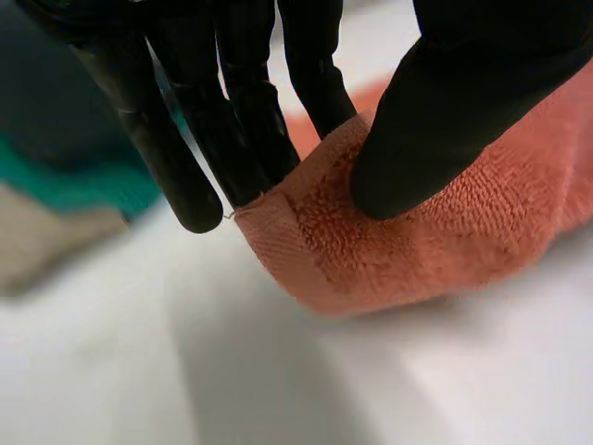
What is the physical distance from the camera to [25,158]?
0.28 metres

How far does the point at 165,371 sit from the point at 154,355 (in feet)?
0.04

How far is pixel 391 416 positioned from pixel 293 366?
2.03 inches

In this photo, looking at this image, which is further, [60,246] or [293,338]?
[60,246]

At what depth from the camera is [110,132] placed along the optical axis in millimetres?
294

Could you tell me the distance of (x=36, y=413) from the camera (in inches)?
7.82

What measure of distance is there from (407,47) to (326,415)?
1.511 ft

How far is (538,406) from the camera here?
0.488ft

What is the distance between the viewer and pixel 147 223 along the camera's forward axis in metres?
0.30

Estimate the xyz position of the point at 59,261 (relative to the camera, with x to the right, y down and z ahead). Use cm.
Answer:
(-18.7, 2.8, 28.3)

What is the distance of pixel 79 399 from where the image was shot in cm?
19.8

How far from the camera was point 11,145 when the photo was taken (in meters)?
0.28

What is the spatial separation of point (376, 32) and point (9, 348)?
58.7 cm

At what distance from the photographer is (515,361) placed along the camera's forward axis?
0.16 meters

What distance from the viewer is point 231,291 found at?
0.23 meters

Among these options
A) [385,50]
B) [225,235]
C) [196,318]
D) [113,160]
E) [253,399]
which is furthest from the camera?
[385,50]

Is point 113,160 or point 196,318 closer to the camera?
point 196,318

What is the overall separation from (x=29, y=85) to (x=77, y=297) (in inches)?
6.09

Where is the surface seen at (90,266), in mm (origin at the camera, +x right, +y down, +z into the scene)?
(-156, 31, 273)

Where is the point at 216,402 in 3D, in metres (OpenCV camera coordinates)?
(-0.040, 0.088, 0.179)

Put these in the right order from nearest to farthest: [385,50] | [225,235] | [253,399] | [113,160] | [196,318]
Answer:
[253,399] < [196,318] < [225,235] < [113,160] < [385,50]

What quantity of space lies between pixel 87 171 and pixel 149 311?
0.470 feet

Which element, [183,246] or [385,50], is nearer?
[183,246]
